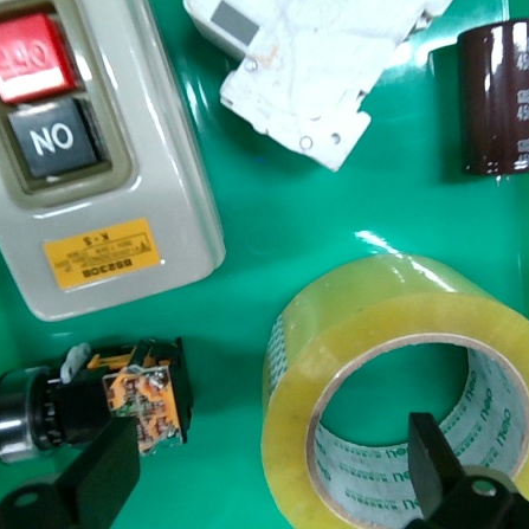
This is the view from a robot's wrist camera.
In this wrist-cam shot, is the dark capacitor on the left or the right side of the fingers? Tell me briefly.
The dark capacitor is positioned to the gripper's right.
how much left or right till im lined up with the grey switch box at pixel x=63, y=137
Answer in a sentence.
The arm's lateral step to align the jaws with the grey switch box is 5.3 cm left.
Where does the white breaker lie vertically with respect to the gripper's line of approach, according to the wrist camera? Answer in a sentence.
In the gripper's frame, the white breaker sits relative to its pointing line, up or down, at 12.2 cm up.
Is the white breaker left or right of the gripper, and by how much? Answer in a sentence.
The arm's lateral step to align the jaws with the white breaker is 1.0 cm right.
